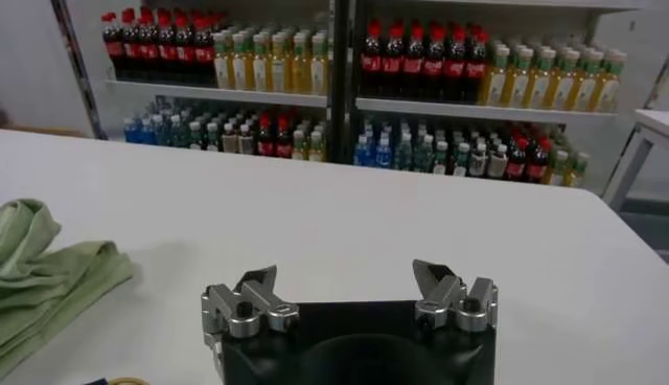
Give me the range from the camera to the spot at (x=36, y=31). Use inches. 75.6 in
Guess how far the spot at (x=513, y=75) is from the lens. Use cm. 114.8 cm
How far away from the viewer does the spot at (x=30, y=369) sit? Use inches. 10.8 in
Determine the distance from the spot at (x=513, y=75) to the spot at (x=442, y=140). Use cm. 31.8 cm
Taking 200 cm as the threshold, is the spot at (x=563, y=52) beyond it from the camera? No
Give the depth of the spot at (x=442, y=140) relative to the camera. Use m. 1.326 m
